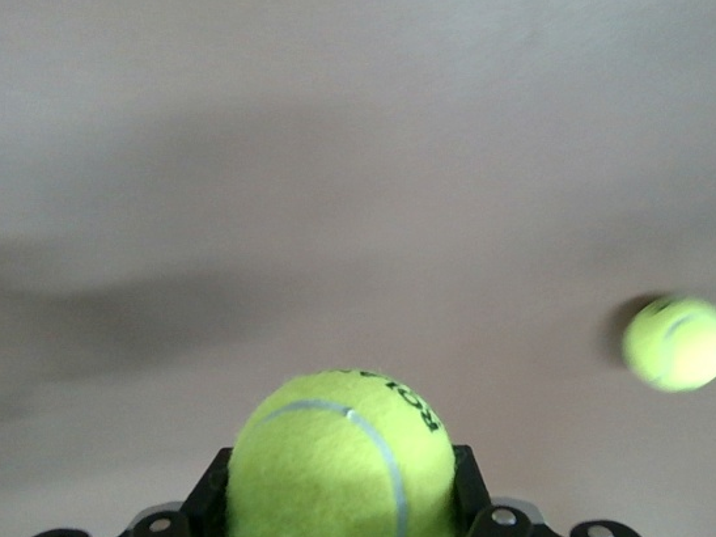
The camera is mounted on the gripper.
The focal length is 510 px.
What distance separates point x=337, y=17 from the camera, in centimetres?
It's roughly 31.7 centimetres from the lens.
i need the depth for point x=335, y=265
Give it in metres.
Estimated at 0.376 metres.
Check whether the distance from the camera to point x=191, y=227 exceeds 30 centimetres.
yep
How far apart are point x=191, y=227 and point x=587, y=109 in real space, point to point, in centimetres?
Somewhere around 28.5 centimetres.
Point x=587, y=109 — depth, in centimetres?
I'd estimate 33.8 centimetres.
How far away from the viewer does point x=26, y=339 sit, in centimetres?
It's roughly 39.3 centimetres from the lens.
